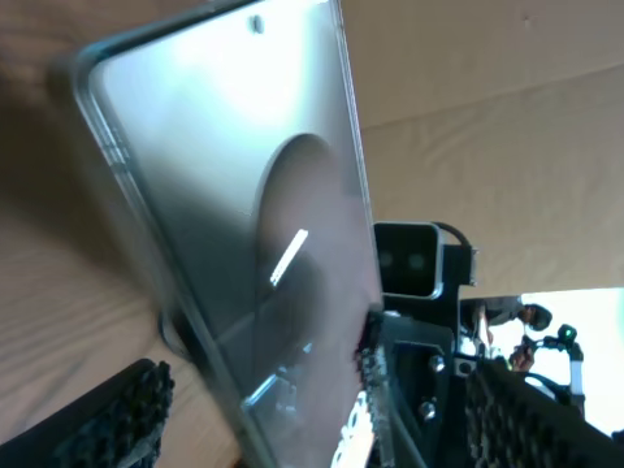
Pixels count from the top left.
(1) Which of the spot at [533, 195] and the spot at [391, 351] is at the greater distance from the camera?
Solution: the spot at [533, 195]
(2) Say how much deeper the spot at [438, 50] sits than the spot at [282, 24]. (Unit: cm)
Solution: 74.0 cm
(3) Report the depth value at the spot at [260, 24]. (Unit: cm)
Solution: 7.6 cm
(4) Let me know the depth of the spot at [360, 246]. (Unit: cm)
Solution: 13.5 cm
(5) Could you estimate how far the spot at [410, 44] is from the camera in cm?
Solution: 84.1 cm
